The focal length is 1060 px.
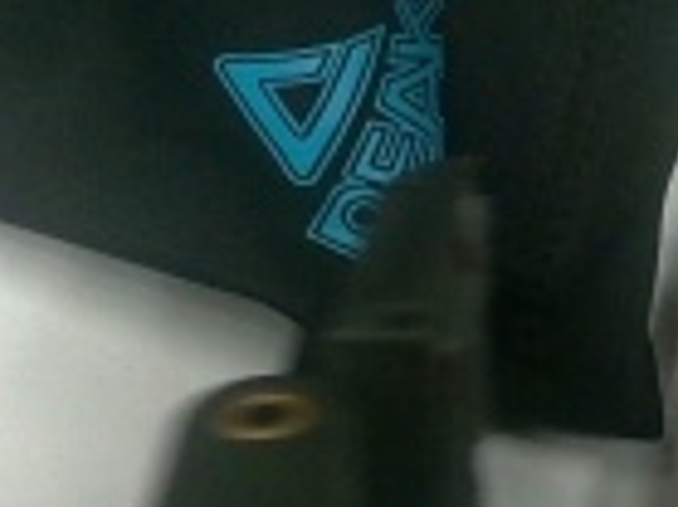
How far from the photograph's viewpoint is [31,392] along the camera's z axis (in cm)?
12.2

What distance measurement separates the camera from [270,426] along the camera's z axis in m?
0.07

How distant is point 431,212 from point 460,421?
0.02m

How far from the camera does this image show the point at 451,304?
78mm

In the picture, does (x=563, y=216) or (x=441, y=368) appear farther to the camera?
(x=563, y=216)

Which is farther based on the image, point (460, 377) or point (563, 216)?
point (563, 216)

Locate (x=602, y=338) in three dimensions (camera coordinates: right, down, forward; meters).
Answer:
(0.024, 0.008, 0.095)

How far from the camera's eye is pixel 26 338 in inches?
4.89

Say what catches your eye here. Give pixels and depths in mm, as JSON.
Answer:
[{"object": "small blue logo", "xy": [334, 119], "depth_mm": 106}]

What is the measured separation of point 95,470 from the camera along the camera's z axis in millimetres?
117

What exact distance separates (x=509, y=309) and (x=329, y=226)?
0.061 feet

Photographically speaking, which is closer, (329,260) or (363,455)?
(363,455)

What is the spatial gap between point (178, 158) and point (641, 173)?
0.05m

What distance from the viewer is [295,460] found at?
0.07m

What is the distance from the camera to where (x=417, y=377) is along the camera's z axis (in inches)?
2.91

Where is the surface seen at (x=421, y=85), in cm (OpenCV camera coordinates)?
(0.9, -1.7, 10.6)

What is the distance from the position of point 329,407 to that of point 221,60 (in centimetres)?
5.2

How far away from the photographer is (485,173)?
10.2 centimetres
